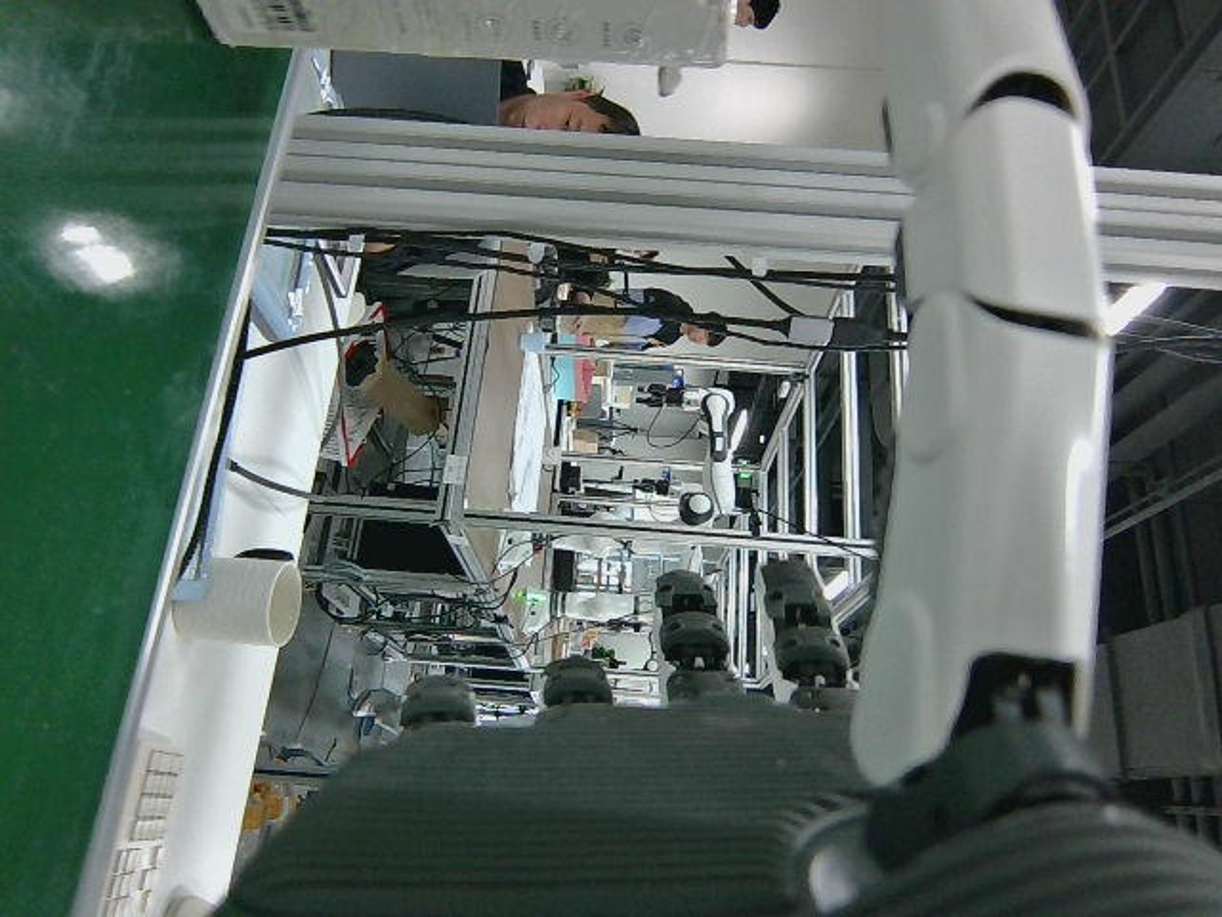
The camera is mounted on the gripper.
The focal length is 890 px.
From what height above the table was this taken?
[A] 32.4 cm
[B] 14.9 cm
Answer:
[B] 14.9 cm
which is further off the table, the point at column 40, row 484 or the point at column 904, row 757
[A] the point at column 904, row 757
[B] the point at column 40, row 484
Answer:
[A] the point at column 904, row 757
